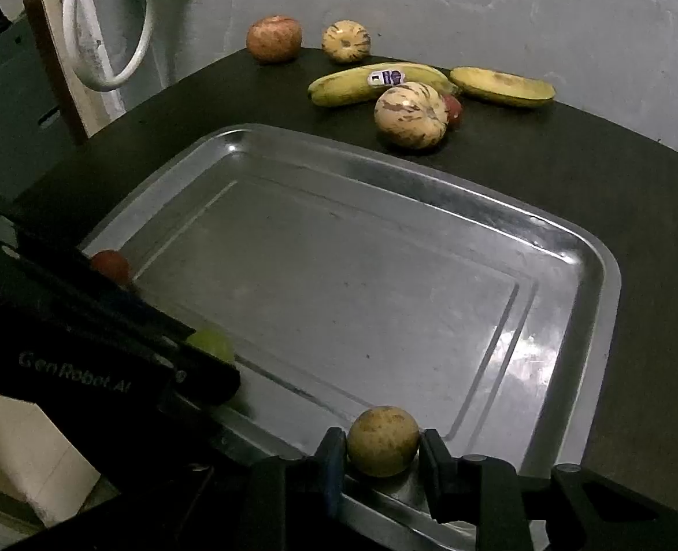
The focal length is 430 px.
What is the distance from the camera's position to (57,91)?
61.8cm

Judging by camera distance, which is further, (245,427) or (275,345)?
(275,345)

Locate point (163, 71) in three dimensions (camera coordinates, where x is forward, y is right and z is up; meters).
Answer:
(0.685, -0.324, 0.375)

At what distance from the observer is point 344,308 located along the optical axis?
0.23m

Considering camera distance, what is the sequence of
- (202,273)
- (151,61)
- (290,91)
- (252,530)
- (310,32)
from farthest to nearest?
(151,61) > (310,32) > (290,91) > (202,273) > (252,530)

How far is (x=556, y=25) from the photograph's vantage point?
346 millimetres

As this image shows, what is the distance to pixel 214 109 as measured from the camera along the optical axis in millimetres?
402

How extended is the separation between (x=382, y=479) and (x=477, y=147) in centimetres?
26.7

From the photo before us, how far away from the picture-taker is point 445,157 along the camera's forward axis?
32.0 centimetres

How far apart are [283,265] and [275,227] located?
3.3 centimetres

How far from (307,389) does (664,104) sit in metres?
0.43

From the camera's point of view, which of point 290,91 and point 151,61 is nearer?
point 290,91

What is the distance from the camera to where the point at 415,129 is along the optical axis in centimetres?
29.2

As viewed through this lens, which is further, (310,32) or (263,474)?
(310,32)

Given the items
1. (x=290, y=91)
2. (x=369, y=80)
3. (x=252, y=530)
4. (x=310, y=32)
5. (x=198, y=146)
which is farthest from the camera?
(x=310, y=32)

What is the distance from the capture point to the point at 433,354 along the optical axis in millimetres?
208

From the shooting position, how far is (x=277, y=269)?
249mm

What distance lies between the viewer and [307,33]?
19.97 inches

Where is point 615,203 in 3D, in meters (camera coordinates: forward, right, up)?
(0.283, 0.208, 0.062)

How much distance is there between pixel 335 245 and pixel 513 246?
0.11m

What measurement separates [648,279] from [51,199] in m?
0.48

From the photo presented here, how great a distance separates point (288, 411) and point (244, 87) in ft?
1.20

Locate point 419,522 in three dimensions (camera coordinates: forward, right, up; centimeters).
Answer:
(14.6, 2.9, -9.4)
